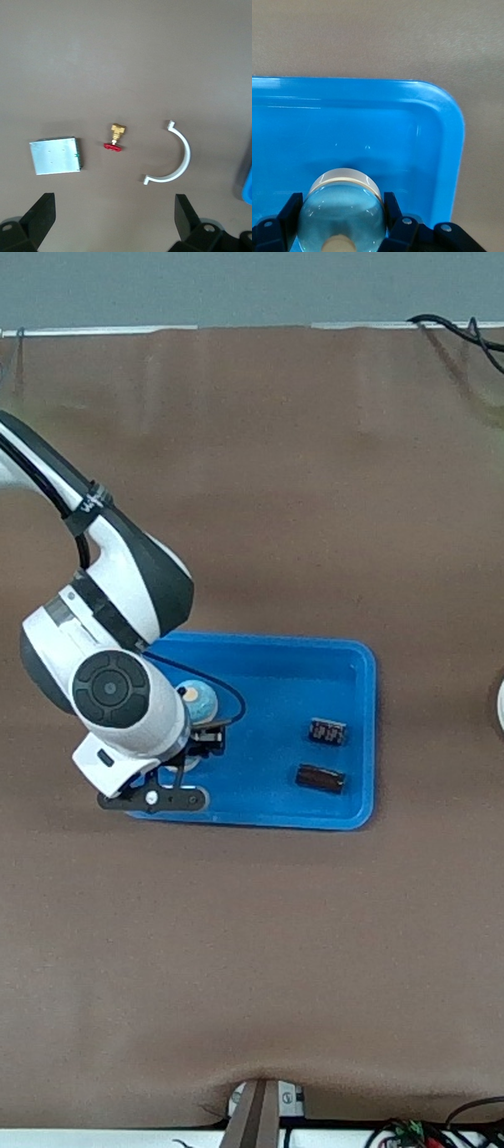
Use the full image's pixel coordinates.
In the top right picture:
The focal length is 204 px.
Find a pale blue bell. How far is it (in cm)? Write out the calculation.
Pixel: (342, 210)
Opposite edges: (301, 210), (384, 210)
Size in the image = 384 - 301 = 83 px
Actual size ≈ 5.4 cm
Distance = focal length × actual size / size in the image = 204 × 5.4 / 83 = 13.3 cm
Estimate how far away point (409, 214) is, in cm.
18.0
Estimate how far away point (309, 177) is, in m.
0.180
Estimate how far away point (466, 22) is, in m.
0.146
